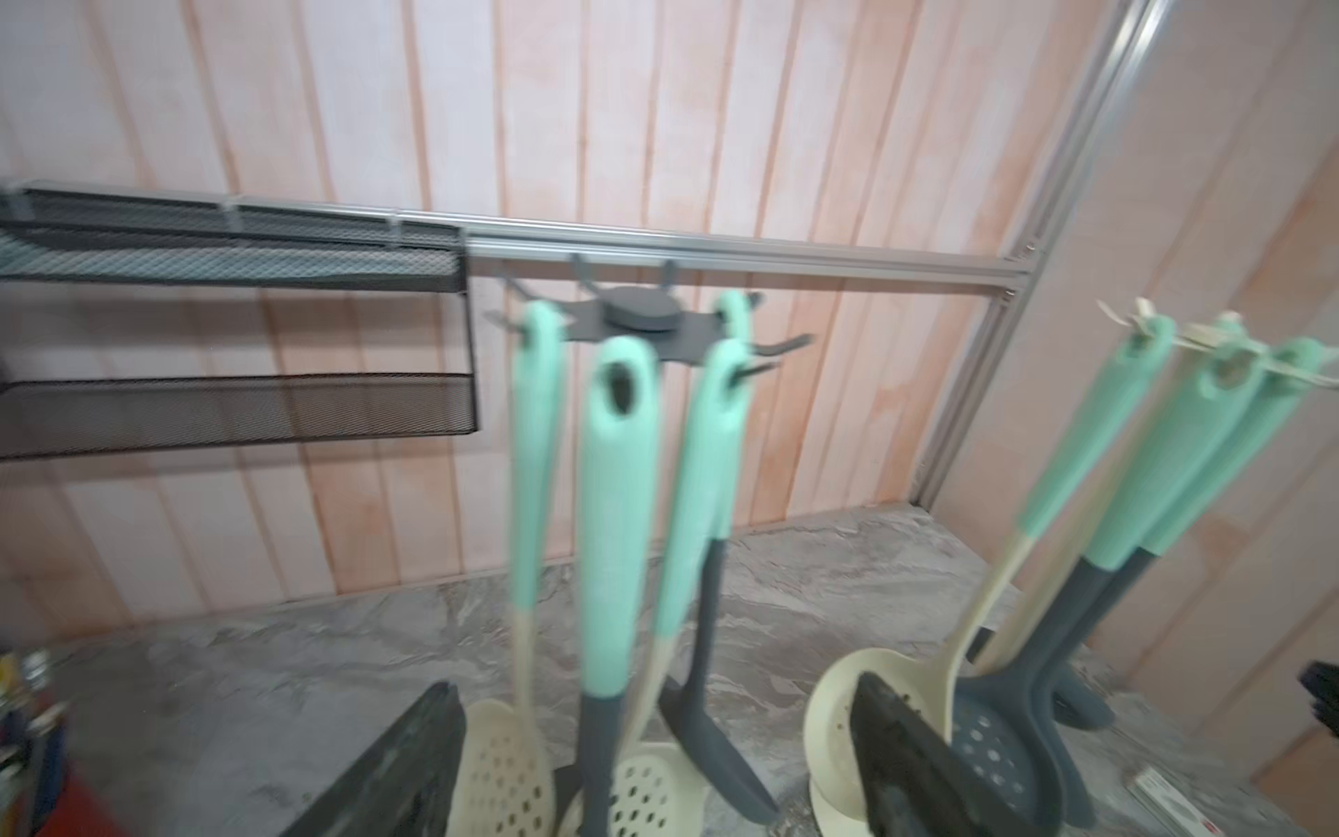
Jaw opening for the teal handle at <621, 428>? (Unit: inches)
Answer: 0.8
